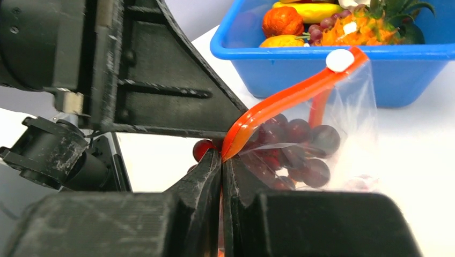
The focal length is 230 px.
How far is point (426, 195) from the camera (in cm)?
25.8
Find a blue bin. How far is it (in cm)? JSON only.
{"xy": [272, 68], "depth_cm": 32.0}
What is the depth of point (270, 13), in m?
0.43
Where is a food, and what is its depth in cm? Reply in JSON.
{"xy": [281, 21], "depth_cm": 41.1}
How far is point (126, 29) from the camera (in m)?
0.12
